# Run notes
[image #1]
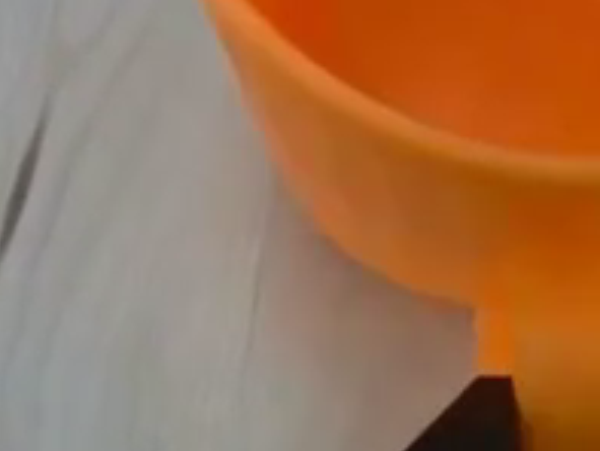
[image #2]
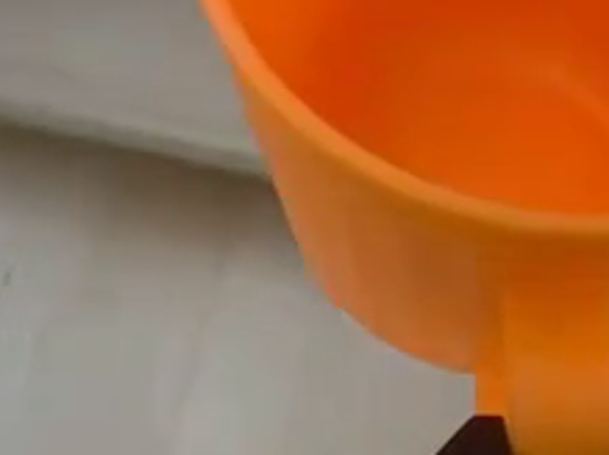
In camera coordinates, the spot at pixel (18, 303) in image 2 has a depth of 0.307 metres.
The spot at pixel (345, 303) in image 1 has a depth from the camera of 0.173 metres.
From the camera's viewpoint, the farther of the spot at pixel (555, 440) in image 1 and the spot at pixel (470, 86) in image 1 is the spot at pixel (470, 86) in image 1.
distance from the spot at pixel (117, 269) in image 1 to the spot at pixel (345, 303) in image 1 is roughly 0.039 metres
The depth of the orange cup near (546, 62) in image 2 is 0.172 metres.
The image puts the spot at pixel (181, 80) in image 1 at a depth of 0.185 metres.
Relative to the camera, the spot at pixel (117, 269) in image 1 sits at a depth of 0.174 metres.
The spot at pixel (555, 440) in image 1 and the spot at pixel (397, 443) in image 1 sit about 0.075 metres from each other.
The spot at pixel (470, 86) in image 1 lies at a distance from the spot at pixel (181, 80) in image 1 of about 0.053 metres.
